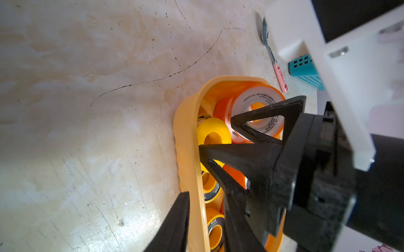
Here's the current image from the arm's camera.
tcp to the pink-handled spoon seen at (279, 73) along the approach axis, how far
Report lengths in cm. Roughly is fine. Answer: about 29 cm
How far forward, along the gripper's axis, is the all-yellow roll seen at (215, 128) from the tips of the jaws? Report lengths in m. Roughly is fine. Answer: about 0.08 m
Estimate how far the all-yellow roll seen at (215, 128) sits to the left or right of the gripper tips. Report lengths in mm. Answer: right: 14 mm
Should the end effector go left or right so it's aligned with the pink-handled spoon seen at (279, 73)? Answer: right
